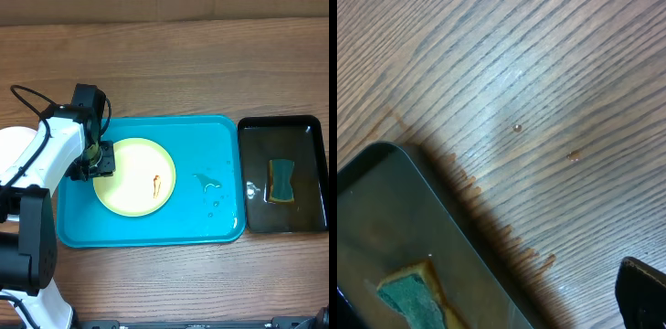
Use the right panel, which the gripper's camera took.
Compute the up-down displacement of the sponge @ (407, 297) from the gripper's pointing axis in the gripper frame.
Down 5.8 inches.
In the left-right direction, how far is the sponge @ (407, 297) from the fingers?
Left 2.3 inches.
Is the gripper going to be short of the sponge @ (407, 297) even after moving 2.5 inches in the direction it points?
Yes.
